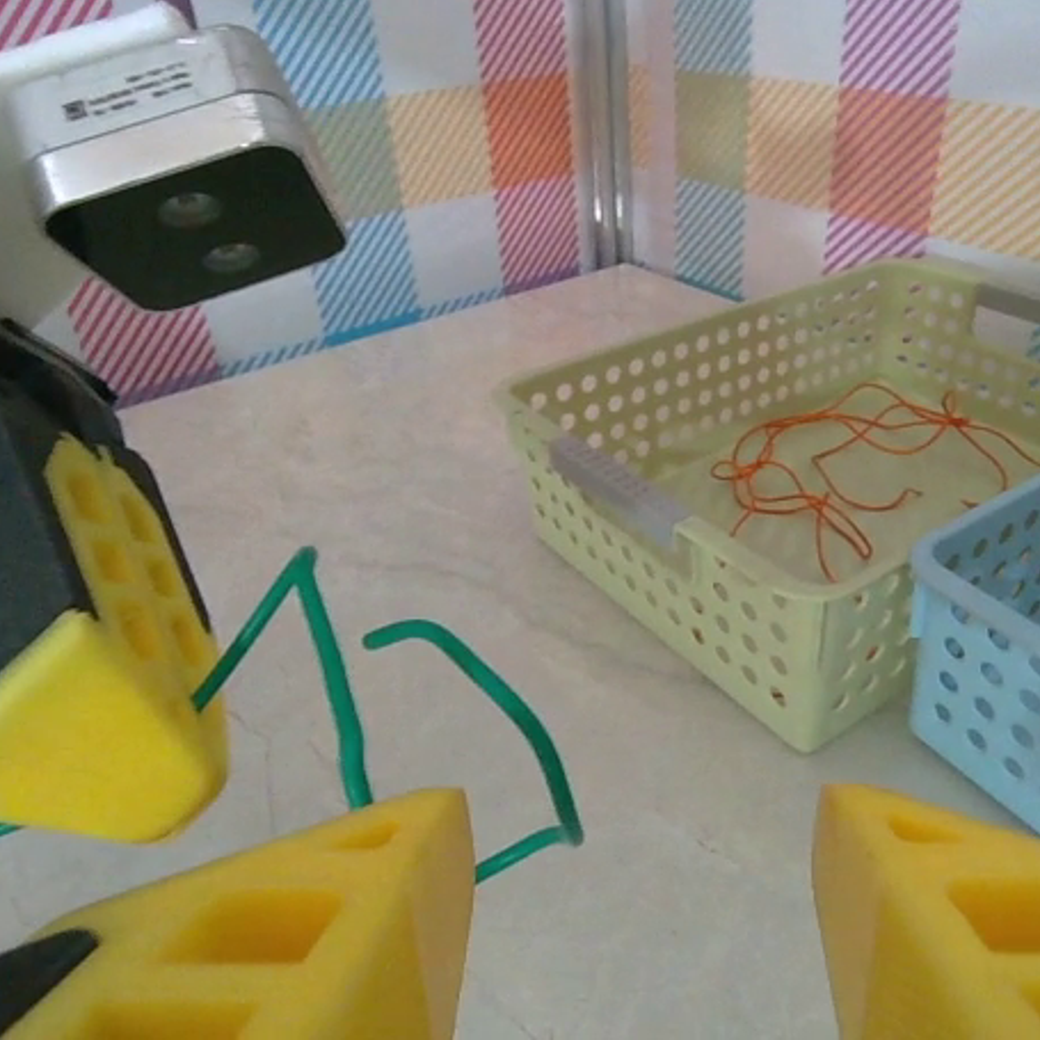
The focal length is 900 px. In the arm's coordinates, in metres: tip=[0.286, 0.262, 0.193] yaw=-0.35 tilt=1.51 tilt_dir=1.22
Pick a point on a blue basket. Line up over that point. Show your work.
Blue basket: pixel (1027, 675)
Where the gripper would land: below the image
Gap right in the image ≈ 0.113 m
Gap up in the image ≈ 0.141 m
Image right, in the arm's axes = (cos(yaw), sin(yaw)) = (cos(-0.35), sin(-0.35)) = (0.939, -0.343)
Image up, in the arm's axes = (-sin(yaw), cos(yaw)) = (0.343, 0.939)
Move = gap right × image right + gap up × image up = 0.113 × (0.939, -0.343) + 0.141 × (0.343, 0.939) = (0.154, 0.094) m
Goal = tip + move = (0.286, 0.262) + (0.154, 0.094) = (0.440, 0.356) m
Length of the move = √(0.154² + 0.094²) = 0.180 m
Lined up to begin with (within 0.02 m)? 0.180 ≥ 0.02, so no
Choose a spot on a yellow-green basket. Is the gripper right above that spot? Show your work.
Yellow-green basket: pixel (753, 606)
Where the gripper would land: below the image
Gap right in the image ≈ 0.037 m
Gap up in the image ≈ 0.187 m
Image right, in the arm's axes = (cos(yaw), sin(yaw)) = (cos(-0.35), sin(-0.35)) = (0.939, -0.343)
Image up, in the arm's axes = (-sin(yaw), cos(yaw)) = (0.343, 0.939)
Move = gap right × image right + gap up × image up = 0.037 × (0.939, -0.343) + 0.187 × (0.343, 0.939) = (0.099, 0.163) m
Goal = tip + move = (0.286, 0.262) + (0.099, 0.163) = (0.385, 0.425) m
Length of the move = √(0.099² + 0.163²) = 0.191 m
Lined up (within 0.02 m)? 0.191 ≥ 0.02, so no
